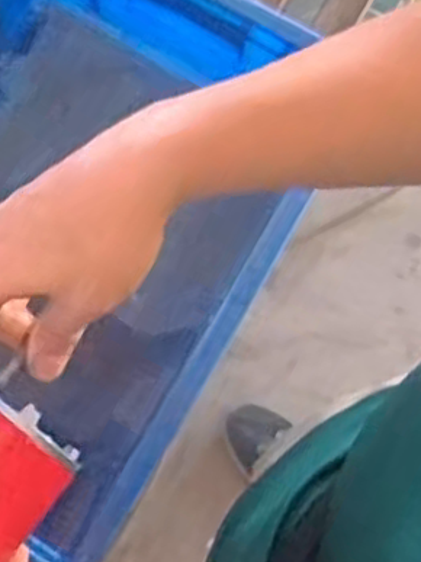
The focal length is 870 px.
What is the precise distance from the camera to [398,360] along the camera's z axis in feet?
4.879

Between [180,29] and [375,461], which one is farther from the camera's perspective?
[180,29]

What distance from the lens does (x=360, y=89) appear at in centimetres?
39.7

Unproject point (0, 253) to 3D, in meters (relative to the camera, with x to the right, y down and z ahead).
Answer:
(-0.103, -0.013, 0.420)

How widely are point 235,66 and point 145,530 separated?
3.014ft

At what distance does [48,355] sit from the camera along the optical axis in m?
0.465

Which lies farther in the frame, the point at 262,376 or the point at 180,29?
the point at 262,376

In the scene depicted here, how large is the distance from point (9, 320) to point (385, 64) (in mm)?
234

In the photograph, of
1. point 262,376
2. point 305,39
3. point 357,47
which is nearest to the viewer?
point 357,47

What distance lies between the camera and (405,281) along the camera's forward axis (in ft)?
4.948

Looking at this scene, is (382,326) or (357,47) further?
(382,326)

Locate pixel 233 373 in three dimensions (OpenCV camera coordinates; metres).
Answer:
(0.034, 0.150, 1.465)

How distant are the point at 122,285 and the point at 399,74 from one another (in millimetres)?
161

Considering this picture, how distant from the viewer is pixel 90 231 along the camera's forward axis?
0.401 metres

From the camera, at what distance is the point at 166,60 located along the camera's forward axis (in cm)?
70.6

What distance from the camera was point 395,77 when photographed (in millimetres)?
394

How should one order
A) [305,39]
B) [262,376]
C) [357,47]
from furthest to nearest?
[262,376] → [305,39] → [357,47]

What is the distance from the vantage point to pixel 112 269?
415mm

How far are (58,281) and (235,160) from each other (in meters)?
0.103

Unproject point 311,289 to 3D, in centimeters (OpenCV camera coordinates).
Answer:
(16.6, 1.2, 149.1)

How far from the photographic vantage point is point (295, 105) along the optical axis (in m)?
0.398

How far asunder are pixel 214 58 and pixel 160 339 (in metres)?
0.224

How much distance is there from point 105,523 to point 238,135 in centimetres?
24.4
